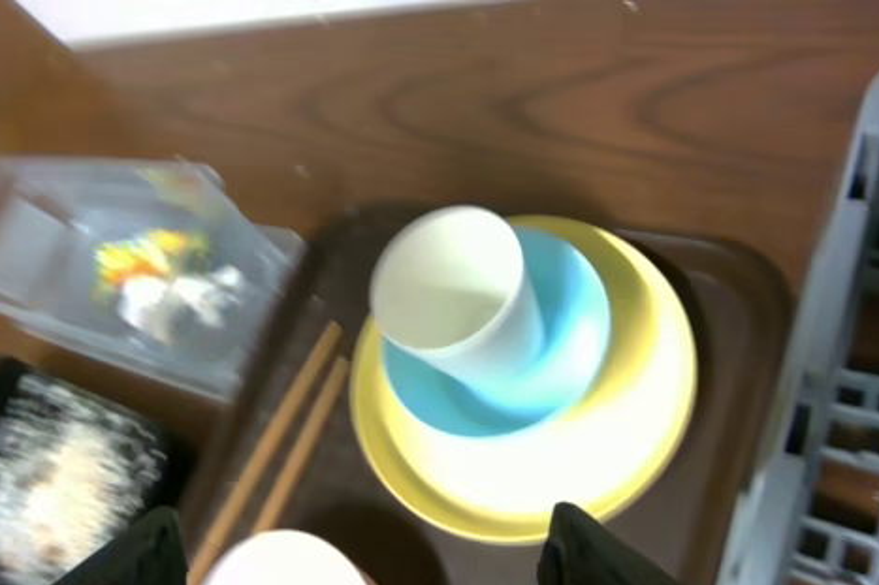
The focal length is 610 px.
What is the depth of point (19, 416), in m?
0.560
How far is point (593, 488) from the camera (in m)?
0.297
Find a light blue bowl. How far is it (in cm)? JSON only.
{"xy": [465, 412], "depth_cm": 32.7}
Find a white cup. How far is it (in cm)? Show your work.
Pixel: (448, 292)
Endpoints: (425, 216), (481, 384)
Span in the image = √((481 − 425)² + (384 − 216)²) = 177 px
Actual span ≈ 8.8 cm
Depth = focal length × actual span ÷ span in the image = 610 × 8.8 ÷ 177 = 30.3 cm
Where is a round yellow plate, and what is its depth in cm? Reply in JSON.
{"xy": [482, 488], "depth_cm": 32.7}
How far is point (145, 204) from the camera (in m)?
0.528
